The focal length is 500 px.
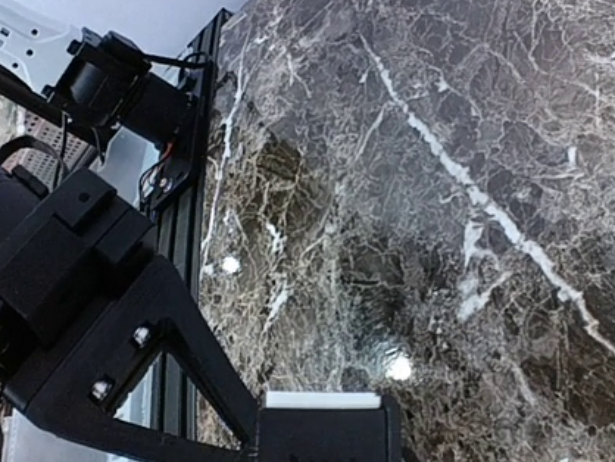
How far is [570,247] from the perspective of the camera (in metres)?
0.17

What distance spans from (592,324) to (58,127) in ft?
2.58

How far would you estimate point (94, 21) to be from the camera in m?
0.64

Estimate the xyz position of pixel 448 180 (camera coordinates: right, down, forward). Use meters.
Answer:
(0.066, -0.024, 0.230)

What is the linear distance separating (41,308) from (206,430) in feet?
0.65

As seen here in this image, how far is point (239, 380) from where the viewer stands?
0.521 ft

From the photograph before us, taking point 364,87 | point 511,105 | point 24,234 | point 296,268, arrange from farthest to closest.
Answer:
point 364,87, point 296,268, point 511,105, point 24,234

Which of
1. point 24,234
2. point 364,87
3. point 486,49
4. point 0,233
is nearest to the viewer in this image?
point 24,234

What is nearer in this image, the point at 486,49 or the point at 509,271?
the point at 509,271

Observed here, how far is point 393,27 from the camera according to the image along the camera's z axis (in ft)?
1.04

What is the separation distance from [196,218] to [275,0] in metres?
0.26

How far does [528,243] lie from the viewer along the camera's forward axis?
0.610ft

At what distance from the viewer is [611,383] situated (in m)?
0.14

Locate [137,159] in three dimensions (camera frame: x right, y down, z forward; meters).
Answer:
(-0.213, -0.088, 0.603)

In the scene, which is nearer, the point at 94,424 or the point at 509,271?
the point at 94,424

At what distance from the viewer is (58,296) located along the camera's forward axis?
0.12m

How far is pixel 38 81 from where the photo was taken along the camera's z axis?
391mm

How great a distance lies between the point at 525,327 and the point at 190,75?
49.1 centimetres

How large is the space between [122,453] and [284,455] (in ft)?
0.28

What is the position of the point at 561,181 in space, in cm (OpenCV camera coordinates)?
(10.2, -1.9, 18.4)

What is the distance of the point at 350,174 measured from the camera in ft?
0.94

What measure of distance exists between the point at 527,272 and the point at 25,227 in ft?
0.56

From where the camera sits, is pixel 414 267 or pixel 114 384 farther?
pixel 414 267
